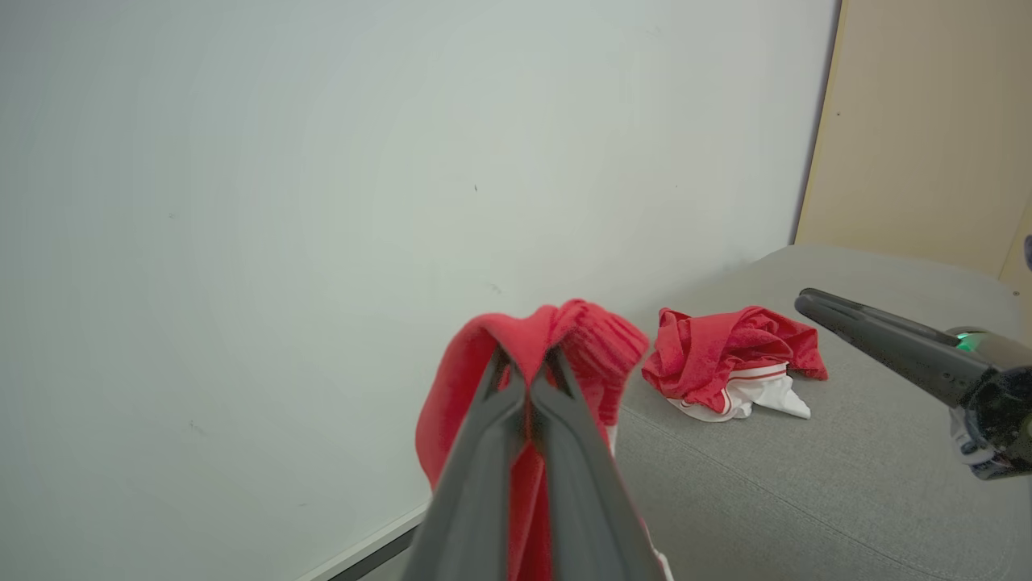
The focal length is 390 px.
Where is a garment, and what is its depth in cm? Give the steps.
Location: (721, 357)
Opposite edges: (733, 312), (736, 416)
Apparent size = √((736 − 733)² + (416 − 312)²) = 104 px
True size ≈ 12.8 cm
Depth = focal length × true size / apparent size = 390 × 12.8 / 104 = 48.0 cm
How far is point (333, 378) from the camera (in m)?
0.549
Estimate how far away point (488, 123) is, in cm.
59.3
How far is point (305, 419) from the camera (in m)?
0.538
